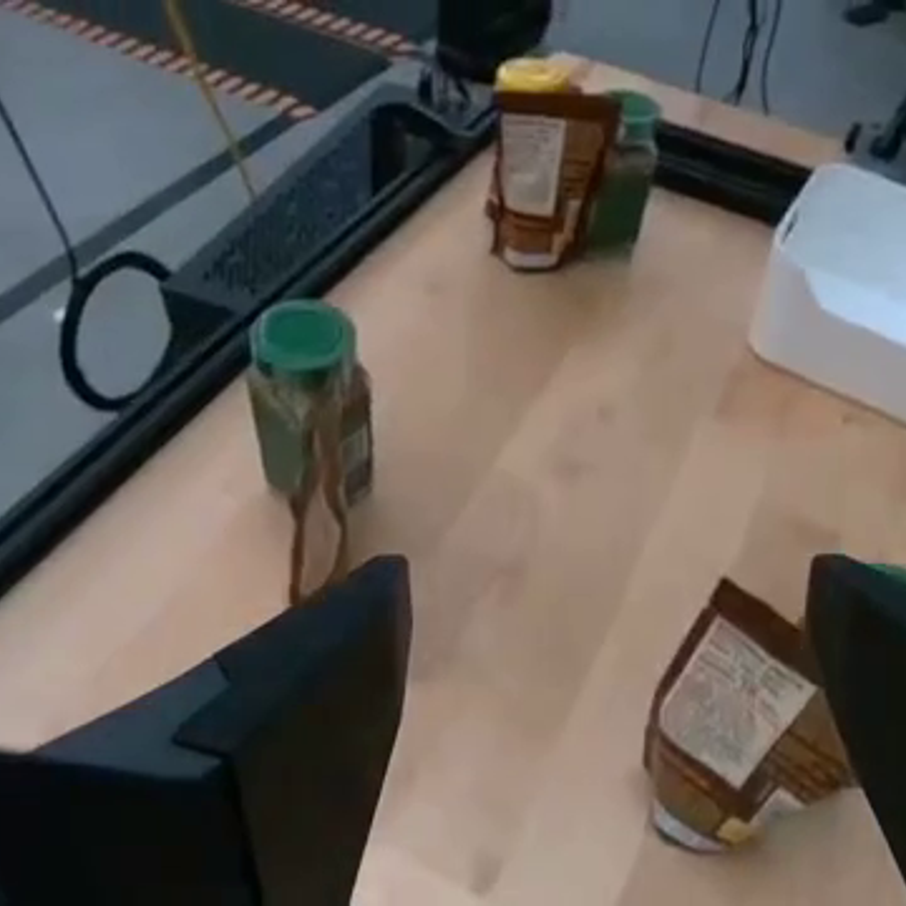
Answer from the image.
(1) Cropping away the half of the image with the brown packet at (743, 756), which half would be kept, right or left?
(A) left
(B) right
Solution: (A)
(2) Would a robot that believes the green-lidded jar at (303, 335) is further left than the brown packet at (743, 756) in this view be mistaken?
(A) no
(B) yes
Solution: (A)
(3) If the photo were flipped horizontally, which side would the green-lidded jar be on, right or left?
(A) left
(B) right
Solution: (B)
